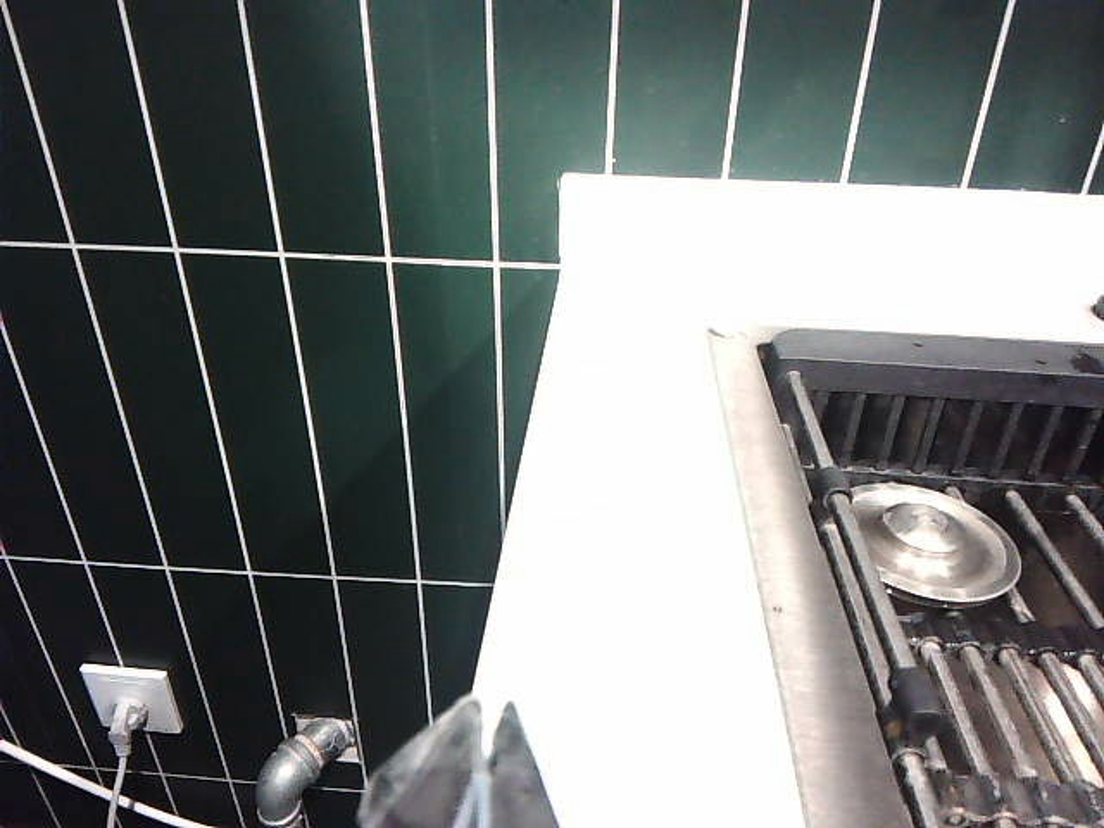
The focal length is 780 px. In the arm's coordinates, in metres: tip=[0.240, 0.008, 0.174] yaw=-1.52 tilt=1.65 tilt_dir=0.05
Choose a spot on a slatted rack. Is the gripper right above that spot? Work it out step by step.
Slatted rack: pixel (966, 621)
Spot straight below the gripper: below the image
Gap right in the image ≈ 0.182 m
Gap up in the image ≈ 0.203 m
Image right, in the arm's axes = (cos(yaw), sin(yaw)) = (cos(-1.52), sin(-1.52)) = (0.051, -0.999)
Image up, in the arm's axes = (-sin(yaw), cos(yaw)) = (0.999, 0.051)
Move = gap right · image right + gap up · image up = 0.182 · (0.051, -0.999) + 0.203 · (0.999, 0.051) = (0.212, -0.171) m
Goal = tip + move = (0.240, 0.008) + (0.212, -0.171) = (0.452, -0.163) m
Distance to move = √(0.212² + (-0.171)²) = 0.272 m
Lined up (within 0.02 m)? 0.272 ≥ 0.02, so no
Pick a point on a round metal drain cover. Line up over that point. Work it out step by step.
Round metal drain cover: pixel (934, 544)
Spot straight below the gripper: below the image
Gap right in the image ≈ 0.177 m
Gap up in the image ≈ 0.235 m
Image right, in the arm's axes = (cos(yaw), sin(yaw)) = (cos(-1.52), sin(-1.52)) = (0.051, -0.999)
Image up, in the arm's axes = (-sin(yaw), cos(yaw)) = (0.999, 0.051)
Move = gap right · image right + gap up · image up = 0.177 · (0.051, -0.999) + 0.235 · (0.999, 0.051) = (0.244, -0.165) m
Goal = tip + move = (0.240, 0.008) + (0.244, -0.165) = (0.484, -0.157) m
Distance to move = √(0.244² + (-0.165)²) = 0.295 m
Already lined up (within 0.02 m)? 0.295 ≥ 0.02, so no
